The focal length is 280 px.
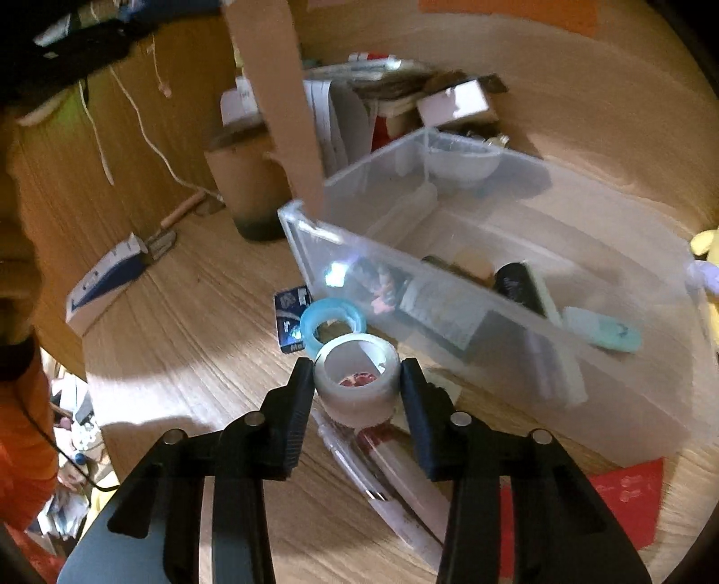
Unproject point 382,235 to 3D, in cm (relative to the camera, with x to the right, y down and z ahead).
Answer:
(2.2, -5.0, 21.4)

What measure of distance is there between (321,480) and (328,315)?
98mm

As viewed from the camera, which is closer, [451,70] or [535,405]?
[535,405]

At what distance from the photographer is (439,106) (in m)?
0.22

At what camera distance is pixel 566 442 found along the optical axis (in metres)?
0.11

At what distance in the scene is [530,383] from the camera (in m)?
0.11

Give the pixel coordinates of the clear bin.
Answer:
[517,342]

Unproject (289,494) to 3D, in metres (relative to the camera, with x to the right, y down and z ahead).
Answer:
(-0.034, 0.104, 0.118)

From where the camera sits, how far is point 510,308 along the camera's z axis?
8.7 cm

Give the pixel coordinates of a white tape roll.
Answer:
[357,378]

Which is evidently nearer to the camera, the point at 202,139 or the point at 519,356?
the point at 519,356

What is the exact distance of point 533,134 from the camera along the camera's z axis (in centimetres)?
23.1

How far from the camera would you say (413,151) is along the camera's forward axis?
20.5cm

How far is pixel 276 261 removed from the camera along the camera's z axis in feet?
0.79

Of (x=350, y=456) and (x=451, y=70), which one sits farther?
(x=451, y=70)

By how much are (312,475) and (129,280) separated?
0.32 meters

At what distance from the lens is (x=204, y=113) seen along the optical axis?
0.30m

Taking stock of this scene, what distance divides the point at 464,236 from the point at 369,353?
0.506ft

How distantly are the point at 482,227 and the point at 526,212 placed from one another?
0.150 ft
